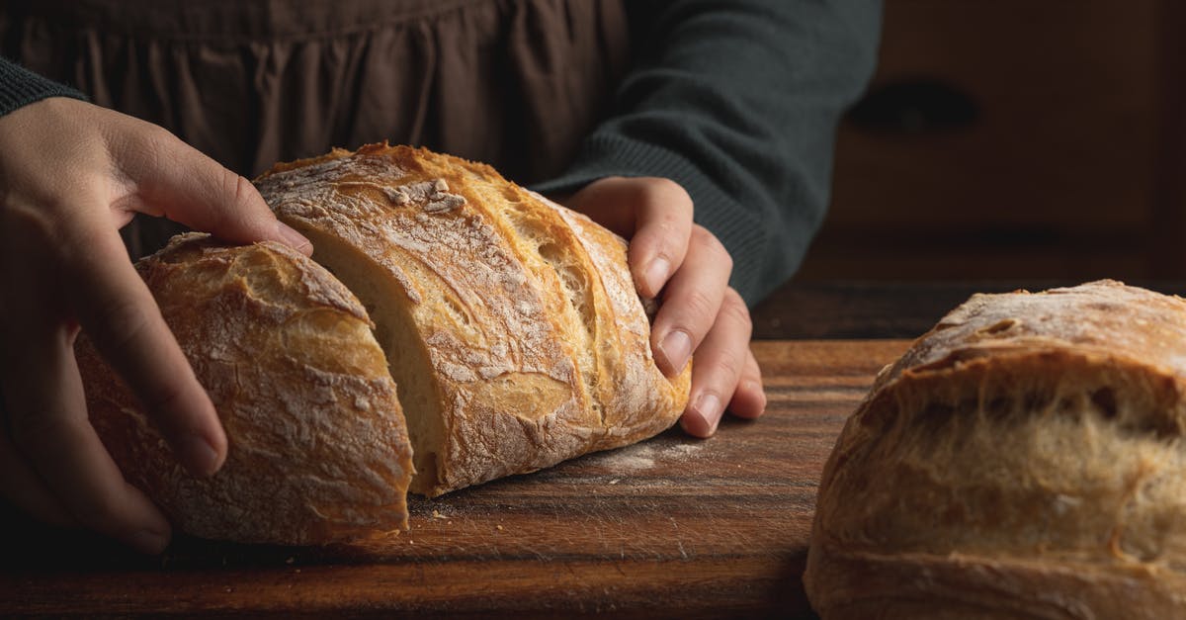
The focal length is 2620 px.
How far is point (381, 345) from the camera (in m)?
0.87
